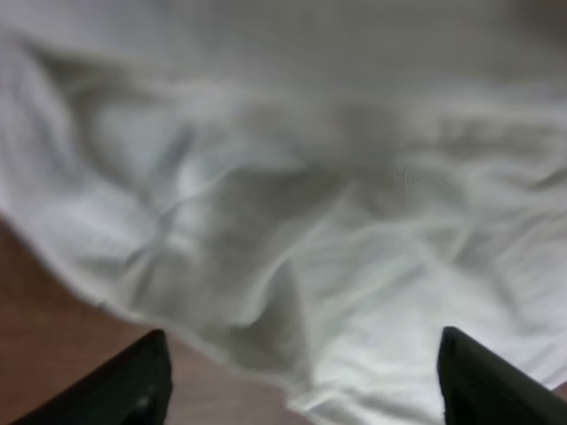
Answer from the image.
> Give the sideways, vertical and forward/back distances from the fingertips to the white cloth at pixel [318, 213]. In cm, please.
Right by 0.4 centimeters, up by 2.8 centimeters, forward by 1.9 centimeters
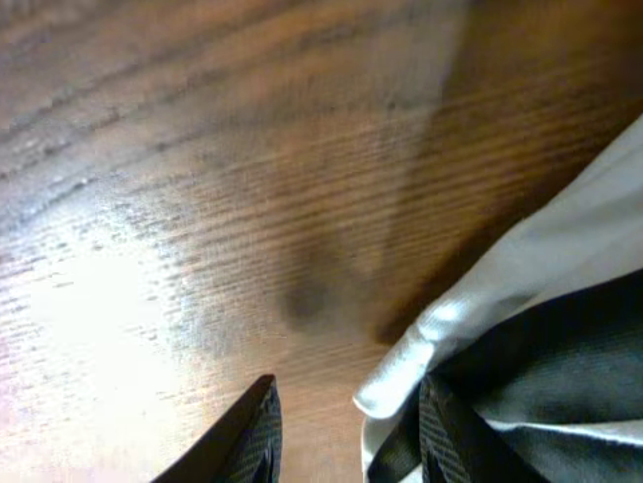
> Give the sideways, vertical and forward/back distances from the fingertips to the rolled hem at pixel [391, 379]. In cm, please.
Right by 0.9 centimeters, up by 0.4 centimeters, forward by 0.2 centimeters
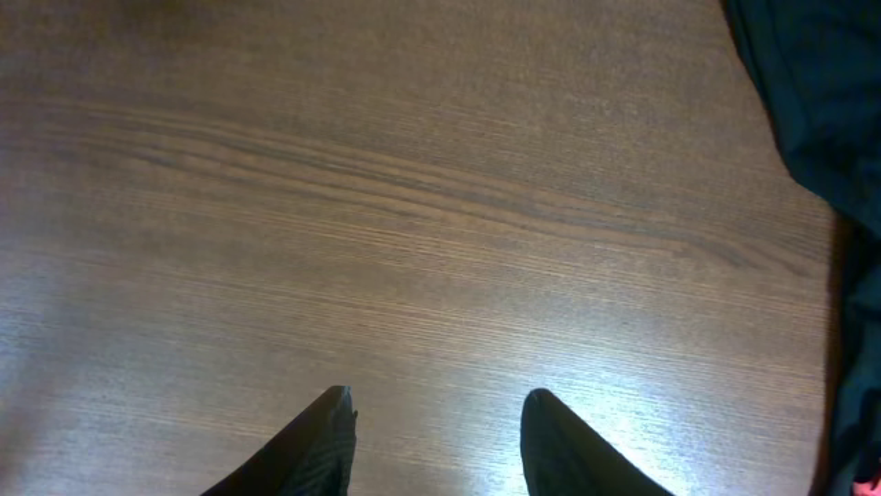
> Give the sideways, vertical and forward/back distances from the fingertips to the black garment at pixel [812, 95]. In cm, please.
Right by 25.8 centimeters, up by 3.9 centimeters, forward by 25.1 centimeters
